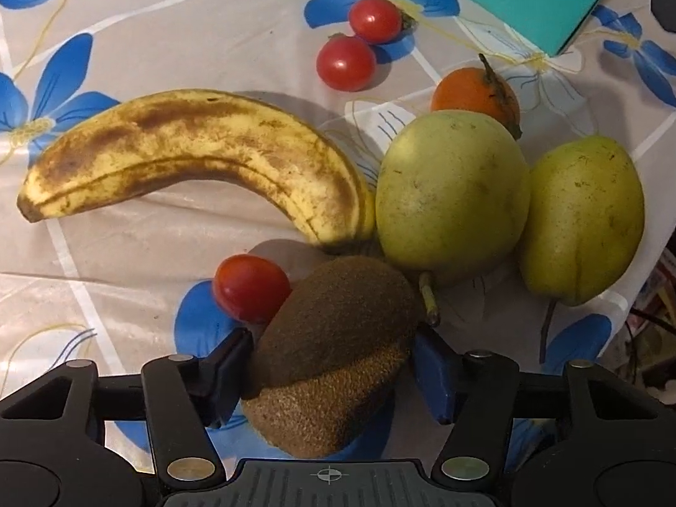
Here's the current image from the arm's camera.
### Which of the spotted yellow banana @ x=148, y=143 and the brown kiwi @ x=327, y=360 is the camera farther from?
spotted yellow banana

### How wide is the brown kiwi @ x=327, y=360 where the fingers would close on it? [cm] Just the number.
4.0

